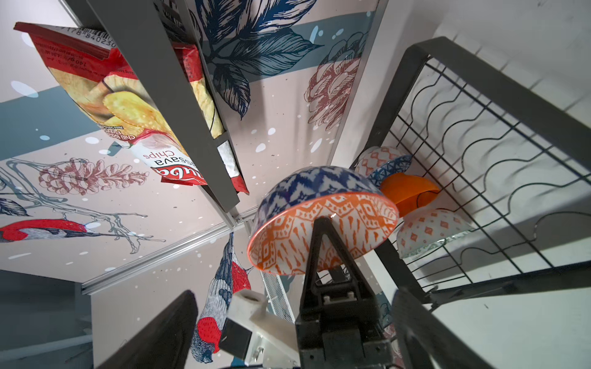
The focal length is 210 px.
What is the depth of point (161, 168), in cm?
34.4
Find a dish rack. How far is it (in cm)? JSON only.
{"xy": [501, 149], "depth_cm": 26.8}
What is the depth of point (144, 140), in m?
0.281
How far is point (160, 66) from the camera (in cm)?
17.2
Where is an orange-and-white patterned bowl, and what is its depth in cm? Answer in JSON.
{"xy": [321, 191], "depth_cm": 12.1}
